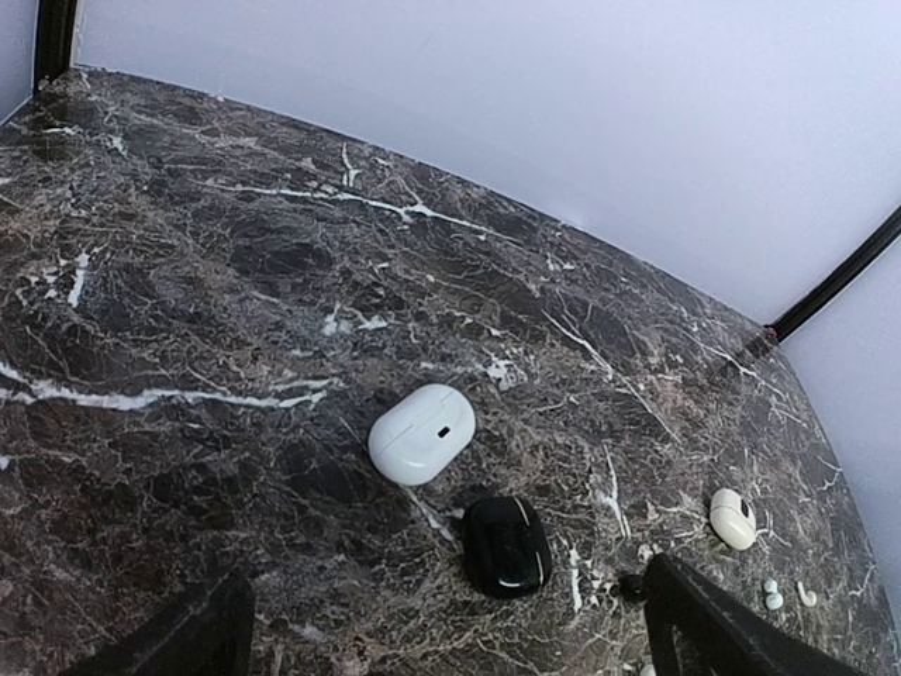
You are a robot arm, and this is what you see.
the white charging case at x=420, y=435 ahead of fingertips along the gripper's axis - 0.129 m
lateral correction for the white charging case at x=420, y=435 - left
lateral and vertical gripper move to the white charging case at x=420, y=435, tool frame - 0.012 m left and 0.048 m down
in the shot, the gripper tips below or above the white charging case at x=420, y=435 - below
